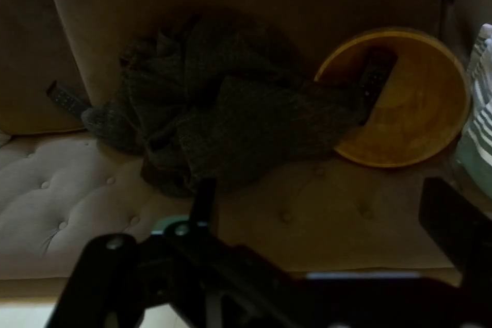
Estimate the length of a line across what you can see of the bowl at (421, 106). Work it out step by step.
Physical span ≈ 26.2 cm
Edge pixels: (377, 29), (414, 163)
Apparent span = √((414 − 377)² + (163 − 29)²) = 139 px
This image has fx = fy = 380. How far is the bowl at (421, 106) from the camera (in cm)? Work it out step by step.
Distance from the camera = focal length × physical span ÷ apparent span = 380 × 26.2 ÷ 139 = 71.6 cm
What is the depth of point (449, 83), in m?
0.684
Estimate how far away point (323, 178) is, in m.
0.737
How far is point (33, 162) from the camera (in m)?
0.865
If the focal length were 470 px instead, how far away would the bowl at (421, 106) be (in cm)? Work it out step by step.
Distance from the camera = focal length × physical span ÷ apparent span = 470 × 26.2 ÷ 139 = 88.6 cm
